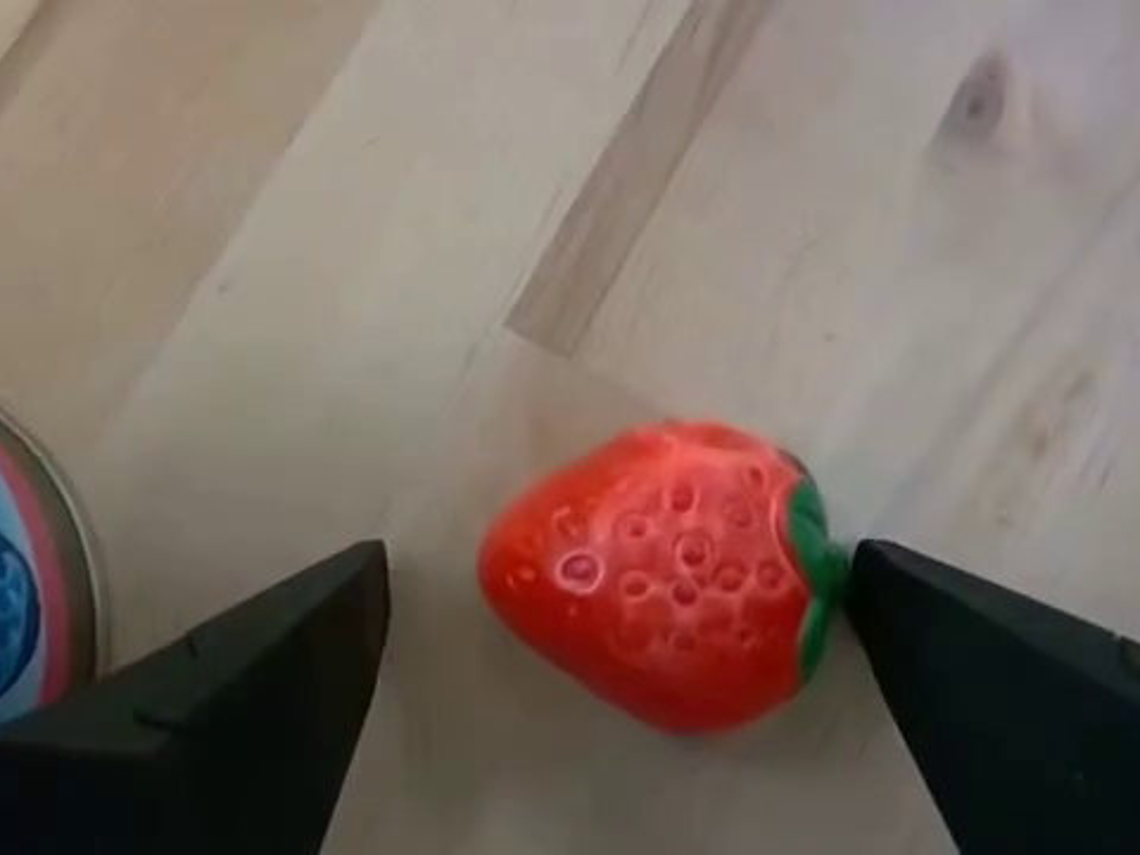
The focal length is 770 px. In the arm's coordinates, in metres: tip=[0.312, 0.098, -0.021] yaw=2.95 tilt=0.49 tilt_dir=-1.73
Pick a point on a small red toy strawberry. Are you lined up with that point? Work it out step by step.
Small red toy strawberry: at (659, 571)
Going straight down, the gripper lands at: (628, 569)
Gap right in the picture ≈ 0.002 m
Gap up in the picture ≈ 0.000 m
Picture right, in the arm's axes = (cos(yaw), sin(yaw)) = (cos(2.95), sin(2.95)) = (-0.982, 0.190)
Picture up, in the arm's axes = (-sin(yaw), cos(yaw)) = (-0.190, -0.982)
Move = gap right * picture right + gap up * picture up = 0.002 * (-0.982, 0.190) + 0.000 * (-0.190, -0.982) = (-0.002, 0.000) m
Goal = tip + move = (0.312, 0.098) + (-0.002, 0.000) = (0.310, 0.098) m
Length of the move = sqrt((-0.002)^2 + 0.000^2) = 0.002 m
Lined up (within 0.02 m)? 0.002 < 0.02, so yes
